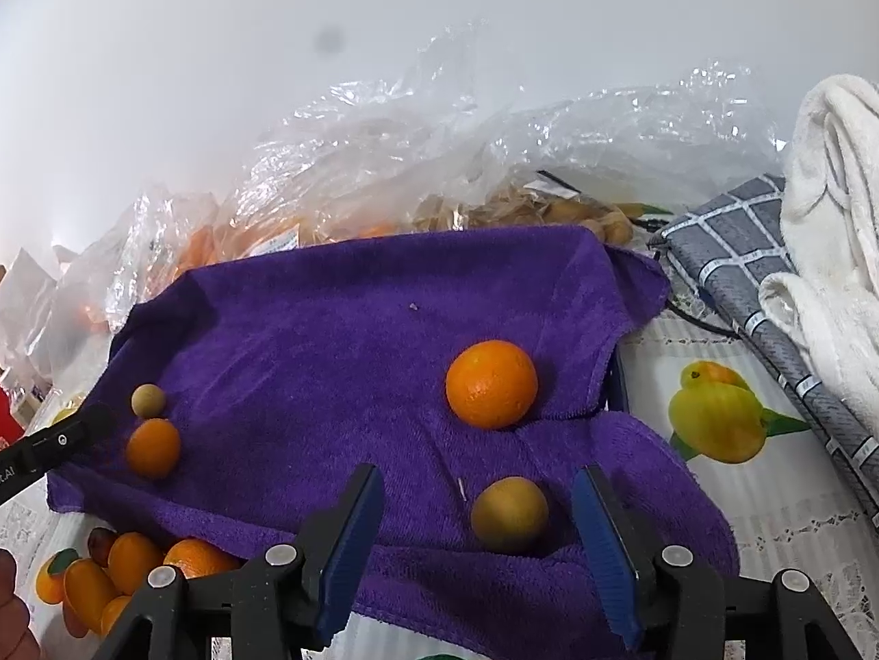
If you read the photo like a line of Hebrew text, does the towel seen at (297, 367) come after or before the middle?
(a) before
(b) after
b
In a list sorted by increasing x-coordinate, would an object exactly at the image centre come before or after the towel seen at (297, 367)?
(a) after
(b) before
a
